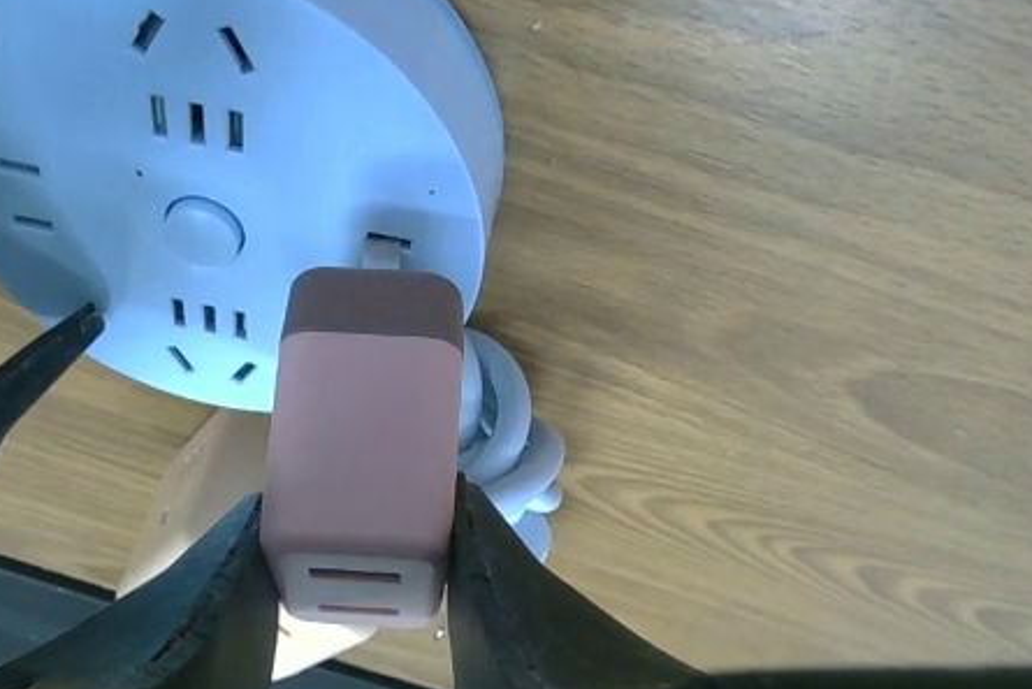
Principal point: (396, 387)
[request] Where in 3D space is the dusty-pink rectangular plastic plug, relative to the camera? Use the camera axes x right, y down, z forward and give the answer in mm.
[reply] (-5, 7, 126)
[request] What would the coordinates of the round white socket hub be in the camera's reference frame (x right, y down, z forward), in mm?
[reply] (-30, -46, 140)
